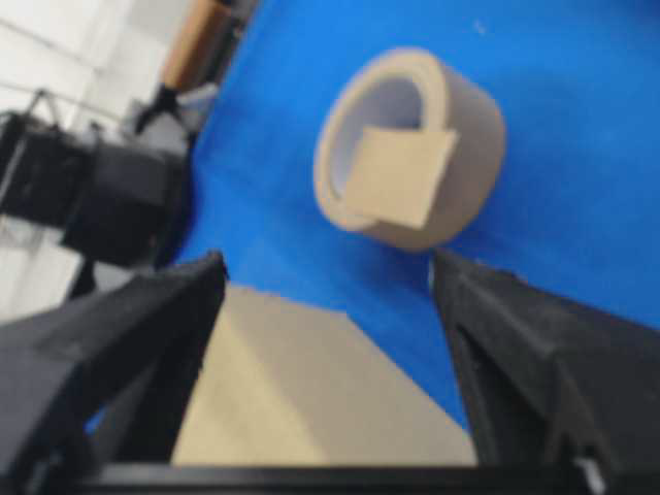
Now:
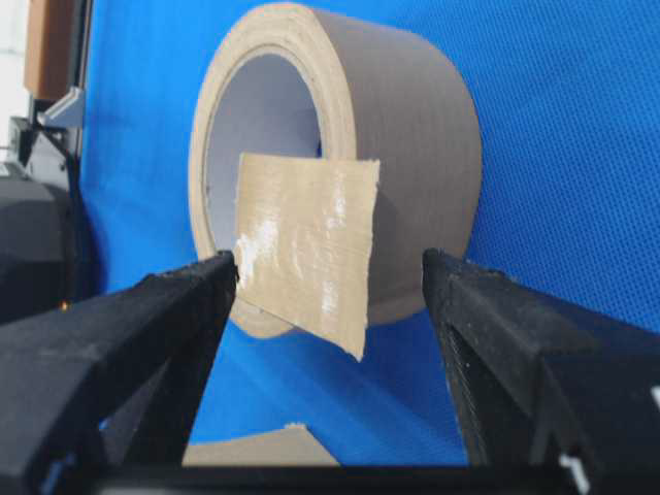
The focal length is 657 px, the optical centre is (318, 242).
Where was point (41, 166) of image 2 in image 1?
[158, 136]
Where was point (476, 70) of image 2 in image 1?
[512, 115]
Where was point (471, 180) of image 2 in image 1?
[495, 170]
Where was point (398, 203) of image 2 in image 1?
[456, 162]
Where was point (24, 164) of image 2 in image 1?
[137, 134]
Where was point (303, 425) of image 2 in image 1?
[344, 313]
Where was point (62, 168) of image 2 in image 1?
[181, 139]
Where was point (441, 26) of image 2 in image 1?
[498, 88]
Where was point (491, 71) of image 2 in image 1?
[520, 116]
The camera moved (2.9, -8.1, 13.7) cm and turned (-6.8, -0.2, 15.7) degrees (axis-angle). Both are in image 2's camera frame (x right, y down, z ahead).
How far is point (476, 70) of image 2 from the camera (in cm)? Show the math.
Match in image 1: (512, 115)
Lens distortion: small
Without the rotation = (512, 115) rotated by (6.8, 0.2, -15.7) degrees = (467, -18)
Parallax in y = -18 - 70 = -88 px
Pixels from centre = -18 - 242 = -260 px
Depth = (focal length * move down - pixels from centre * move ahead) / parallax = (657 * (-8.1) - (-260) * 13.7) / (-88) = (-5321.7 - (-3562)) / (-88) = -1759.7 / (-88) = 20.0 cm
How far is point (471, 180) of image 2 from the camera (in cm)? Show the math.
Match in image 1: (495, 170)
Lens distortion: small
Without the rotation = (495, 170) rotated by (6.8, 0.2, -15.7) degrees = (464, 43)
Parallax in y = 43 - 180 = -137 px
Pixels from centre = 43 - 242 = -199 px
Depth = (focal length * move down - pixels from centre * move ahead) / parallax = (657 * (-8.1) - (-199) * 13.7) / (-137) = (-5321.7 - (-2726.3)) / (-137) = -2595.4 / (-137) = 18.9 cm
